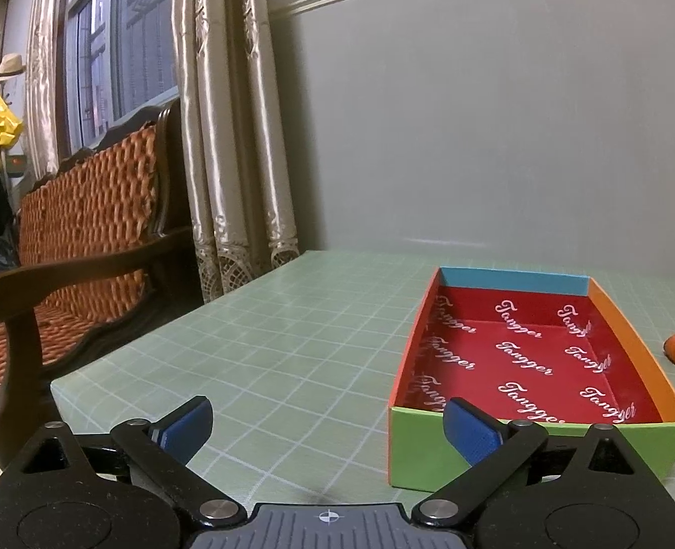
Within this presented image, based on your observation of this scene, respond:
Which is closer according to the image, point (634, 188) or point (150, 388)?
point (150, 388)

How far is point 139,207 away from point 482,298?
2.572 feet

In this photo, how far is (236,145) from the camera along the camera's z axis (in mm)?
699

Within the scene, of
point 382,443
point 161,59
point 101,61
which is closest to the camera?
point 382,443

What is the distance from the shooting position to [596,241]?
52.3 cm

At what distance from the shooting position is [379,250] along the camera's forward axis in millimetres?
744

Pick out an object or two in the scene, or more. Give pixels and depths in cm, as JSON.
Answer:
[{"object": "box", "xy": [535, 361], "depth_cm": 29.0}, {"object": "wooden bench", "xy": [74, 265], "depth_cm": 54.2}]

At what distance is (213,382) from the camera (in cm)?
30.2

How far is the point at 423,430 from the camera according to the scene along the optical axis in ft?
0.54

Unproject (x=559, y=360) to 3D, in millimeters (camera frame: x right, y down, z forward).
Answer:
(200, 72, 287)

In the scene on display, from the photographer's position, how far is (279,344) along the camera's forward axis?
36.6cm

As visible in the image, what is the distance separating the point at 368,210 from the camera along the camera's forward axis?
732mm

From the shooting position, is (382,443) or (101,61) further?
(101,61)

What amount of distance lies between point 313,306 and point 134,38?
1579mm

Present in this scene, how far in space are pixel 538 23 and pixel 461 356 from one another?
1.898 ft

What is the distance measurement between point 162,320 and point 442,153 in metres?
0.68

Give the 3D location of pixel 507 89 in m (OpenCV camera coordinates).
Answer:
(0.287, -0.320, 0.535)

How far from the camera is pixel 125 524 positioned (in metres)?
0.05
